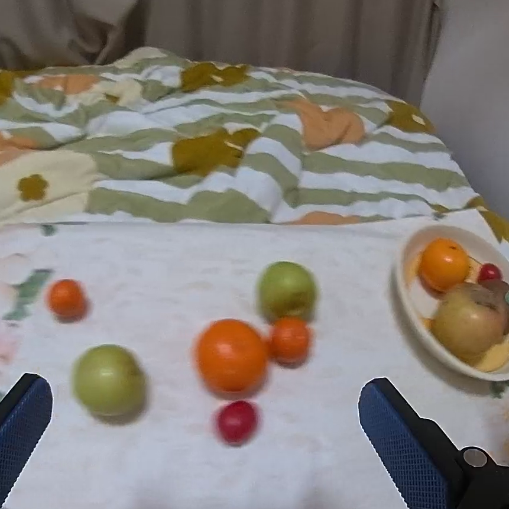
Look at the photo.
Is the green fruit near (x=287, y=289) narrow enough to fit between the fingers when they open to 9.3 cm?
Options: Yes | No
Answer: Yes
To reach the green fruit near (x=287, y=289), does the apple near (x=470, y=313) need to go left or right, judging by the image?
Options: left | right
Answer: left
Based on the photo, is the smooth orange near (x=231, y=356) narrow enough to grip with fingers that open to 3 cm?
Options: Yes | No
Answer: No
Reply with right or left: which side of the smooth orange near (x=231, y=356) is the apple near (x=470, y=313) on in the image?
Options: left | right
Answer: right
